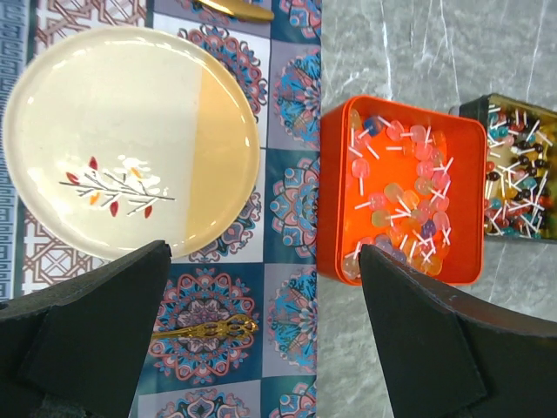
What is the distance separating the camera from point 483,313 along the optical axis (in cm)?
7.7

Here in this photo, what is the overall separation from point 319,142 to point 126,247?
21.6 centimetres

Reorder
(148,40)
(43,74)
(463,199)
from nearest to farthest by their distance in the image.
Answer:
(43,74)
(148,40)
(463,199)

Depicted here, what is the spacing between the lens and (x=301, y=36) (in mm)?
361

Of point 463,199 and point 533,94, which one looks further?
point 533,94

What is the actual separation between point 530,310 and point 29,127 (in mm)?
638

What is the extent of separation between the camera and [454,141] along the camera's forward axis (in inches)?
16.36

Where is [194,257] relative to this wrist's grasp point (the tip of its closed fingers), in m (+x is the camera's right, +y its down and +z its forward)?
(-0.072, 0.026, 0.173)

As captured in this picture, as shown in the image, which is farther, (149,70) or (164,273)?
(149,70)

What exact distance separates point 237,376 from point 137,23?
0.347 meters

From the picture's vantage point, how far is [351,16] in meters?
0.390

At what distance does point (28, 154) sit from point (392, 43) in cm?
40.1

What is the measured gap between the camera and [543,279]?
1.627 ft

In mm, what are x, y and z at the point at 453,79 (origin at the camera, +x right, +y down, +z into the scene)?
(232, -173, 444)

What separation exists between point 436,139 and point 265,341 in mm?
312

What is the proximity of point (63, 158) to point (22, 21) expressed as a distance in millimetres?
117

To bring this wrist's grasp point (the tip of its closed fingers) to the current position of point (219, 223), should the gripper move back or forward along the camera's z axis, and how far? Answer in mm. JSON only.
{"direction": "forward", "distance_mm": 172}

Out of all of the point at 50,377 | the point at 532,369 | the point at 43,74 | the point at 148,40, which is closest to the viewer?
the point at 532,369

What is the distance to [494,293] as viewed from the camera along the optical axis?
0.460 m

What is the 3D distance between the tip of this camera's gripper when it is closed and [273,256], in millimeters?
201

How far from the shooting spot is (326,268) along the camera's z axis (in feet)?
1.102

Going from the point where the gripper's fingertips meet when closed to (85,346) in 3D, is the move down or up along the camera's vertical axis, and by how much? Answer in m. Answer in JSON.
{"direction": "down", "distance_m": 0.017}

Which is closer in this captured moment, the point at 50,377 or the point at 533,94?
the point at 50,377

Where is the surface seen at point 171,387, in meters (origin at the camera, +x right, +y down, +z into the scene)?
(-0.097, 0.163, 0.312)

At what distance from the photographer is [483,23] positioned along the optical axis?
0.465 meters

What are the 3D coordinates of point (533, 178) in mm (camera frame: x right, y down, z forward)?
(362, -47, 474)

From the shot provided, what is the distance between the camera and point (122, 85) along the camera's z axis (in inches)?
11.66
